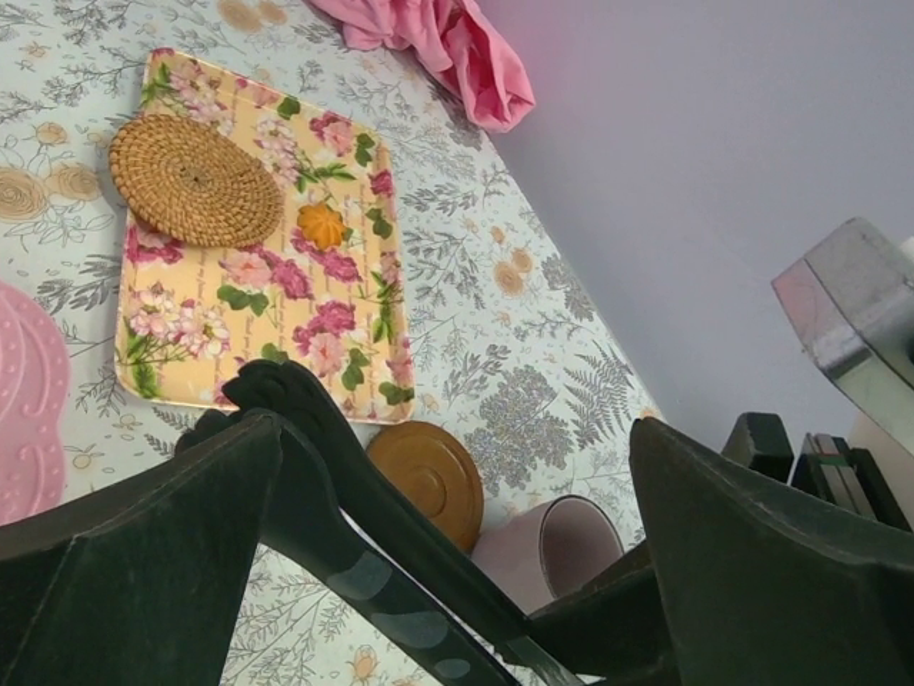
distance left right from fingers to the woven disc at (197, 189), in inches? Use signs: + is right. -7.4
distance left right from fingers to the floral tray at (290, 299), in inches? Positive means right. -5.1
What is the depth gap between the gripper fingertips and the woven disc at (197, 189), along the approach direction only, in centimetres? 28.5
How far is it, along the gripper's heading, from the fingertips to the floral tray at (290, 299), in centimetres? 24.5
